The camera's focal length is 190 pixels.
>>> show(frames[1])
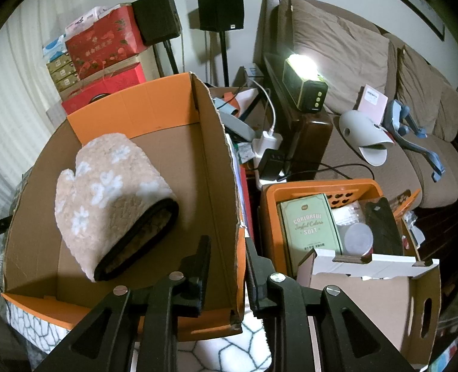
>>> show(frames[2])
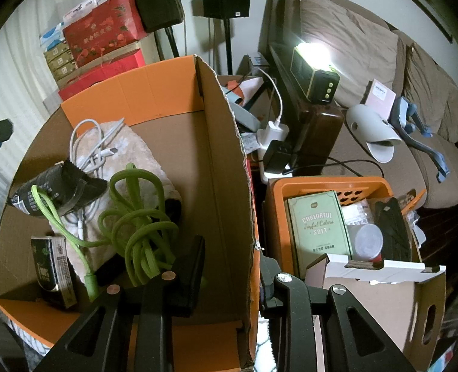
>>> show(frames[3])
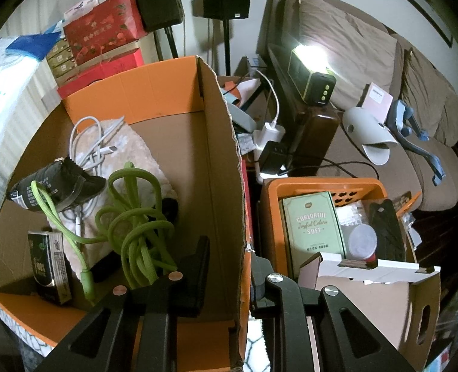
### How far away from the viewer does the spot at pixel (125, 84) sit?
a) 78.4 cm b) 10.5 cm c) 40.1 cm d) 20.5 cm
d

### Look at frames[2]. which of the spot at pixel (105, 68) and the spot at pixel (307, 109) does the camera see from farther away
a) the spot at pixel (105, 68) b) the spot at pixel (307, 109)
a

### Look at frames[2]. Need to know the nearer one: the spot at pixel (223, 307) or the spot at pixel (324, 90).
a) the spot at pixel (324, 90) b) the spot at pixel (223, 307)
b

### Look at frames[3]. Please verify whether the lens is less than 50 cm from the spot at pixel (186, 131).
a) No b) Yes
b

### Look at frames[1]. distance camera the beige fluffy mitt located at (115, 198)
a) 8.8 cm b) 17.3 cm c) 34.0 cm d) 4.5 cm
b

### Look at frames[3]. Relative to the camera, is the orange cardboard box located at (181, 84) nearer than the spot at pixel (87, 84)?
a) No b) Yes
b

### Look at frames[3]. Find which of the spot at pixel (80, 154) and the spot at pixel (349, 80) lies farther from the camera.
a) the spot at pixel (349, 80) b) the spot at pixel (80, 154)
a

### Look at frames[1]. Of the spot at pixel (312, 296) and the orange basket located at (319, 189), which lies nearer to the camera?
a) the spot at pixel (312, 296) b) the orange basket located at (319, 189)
a

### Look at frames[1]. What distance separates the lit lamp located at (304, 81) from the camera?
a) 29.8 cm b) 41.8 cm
a

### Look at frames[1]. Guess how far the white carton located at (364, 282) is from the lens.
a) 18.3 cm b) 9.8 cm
a

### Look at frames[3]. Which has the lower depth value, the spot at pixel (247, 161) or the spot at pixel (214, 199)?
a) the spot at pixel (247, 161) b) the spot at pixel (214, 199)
b

